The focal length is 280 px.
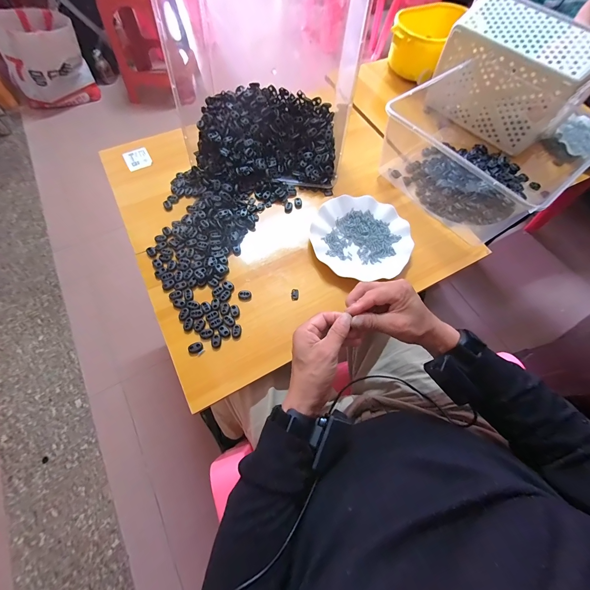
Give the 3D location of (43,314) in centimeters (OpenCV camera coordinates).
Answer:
(-88.2, 6.8, 96.7)

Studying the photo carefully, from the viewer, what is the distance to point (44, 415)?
2.693 ft

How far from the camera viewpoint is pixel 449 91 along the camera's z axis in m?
0.654

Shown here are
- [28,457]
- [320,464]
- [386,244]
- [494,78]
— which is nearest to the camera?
[320,464]

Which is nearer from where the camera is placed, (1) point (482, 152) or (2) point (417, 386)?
(2) point (417, 386)

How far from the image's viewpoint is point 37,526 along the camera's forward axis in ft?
2.298

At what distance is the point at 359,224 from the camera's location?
529 millimetres

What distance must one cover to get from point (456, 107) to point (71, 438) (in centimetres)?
136.7

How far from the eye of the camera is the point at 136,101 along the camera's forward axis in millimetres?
1455

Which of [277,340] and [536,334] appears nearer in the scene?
[277,340]

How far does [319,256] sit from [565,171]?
0.659 m

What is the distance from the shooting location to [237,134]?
1.809 feet

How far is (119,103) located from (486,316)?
202.5 centimetres

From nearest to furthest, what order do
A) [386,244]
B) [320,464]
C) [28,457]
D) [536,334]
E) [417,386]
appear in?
[320,464] < [417,386] < [386,244] < [28,457] < [536,334]

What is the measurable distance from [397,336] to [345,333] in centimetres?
6.9

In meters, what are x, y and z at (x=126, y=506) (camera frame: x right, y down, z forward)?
(-0.442, 0.556, 0.723)

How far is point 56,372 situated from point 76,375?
63 millimetres

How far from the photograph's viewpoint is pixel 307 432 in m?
0.330

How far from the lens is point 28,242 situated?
1099mm

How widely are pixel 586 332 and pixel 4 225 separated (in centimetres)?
233.3

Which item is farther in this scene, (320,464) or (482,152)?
(482,152)

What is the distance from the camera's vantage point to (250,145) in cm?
55.6

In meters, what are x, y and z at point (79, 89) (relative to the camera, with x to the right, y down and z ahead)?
(-1.134, -1.083, 1.452)
